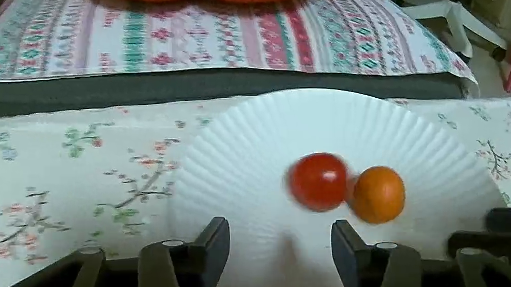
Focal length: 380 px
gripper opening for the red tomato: 4 centimetres.
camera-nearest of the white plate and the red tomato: The white plate.
